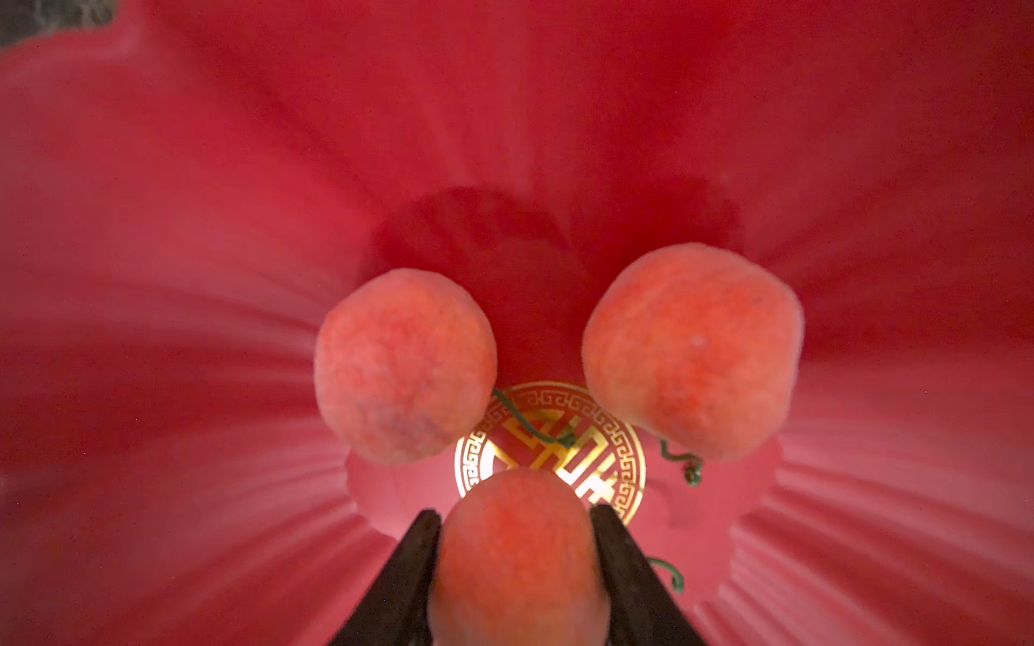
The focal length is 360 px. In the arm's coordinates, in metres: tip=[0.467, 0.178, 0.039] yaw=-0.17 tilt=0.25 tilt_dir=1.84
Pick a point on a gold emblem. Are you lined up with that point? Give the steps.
Gold emblem: at (601, 465)
Spot straight below the gripper: (525, 473)
Error right in the picture ≈ 0.023 m
Error up in the picture ≈ 0.005 m
Picture right, in the arm's axes = (cos(yaw), sin(yaw)) = (cos(-0.17), sin(-0.17)) = (0.986, -0.169)
Picture up, in the arm's axes = (-sin(yaw), cos(yaw)) = (0.169, 0.986)
Move = error right × picture right + error up × picture up = 0.023 × (0.986, -0.169) + 0.005 × (0.169, 0.986) = (0.024, 0.001) m
Target = tip + move = (0.467, 0.178) + (0.024, 0.001) = (0.491, 0.179) m
Distance to move = √(0.024² + 0.001²) = 0.024 m
Lined up (within 0.02 m)? 0.024 ≥ 0.02, so no
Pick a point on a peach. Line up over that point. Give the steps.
Peach: at (404, 364)
Spot straight below the gripper: (525, 473)
Error right in the picture ≈ -0.021 m
Error up in the picture ≈ 0.047 m
Picture right, in the arm's axes = (cos(yaw), sin(yaw)) = (cos(-0.17), sin(-0.17)) = (0.986, -0.169)
Picture up, in the arm's axes = (-sin(yaw), cos(yaw)) = (0.169, 0.986)
Move = error right × picture right + error up × picture up = -0.021 × (0.986, -0.169) + 0.047 × (0.169, 0.986) = (-0.013, 0.050) m
Target = tip + move = (0.467, 0.178) + (-0.013, 0.050) = (0.454, 0.228) m
Distance to move = √((-0.013)² + 0.050²) = 0.052 m
Lined up to begin with (within 0.02 m)? 0.052 ≥ 0.02, so no
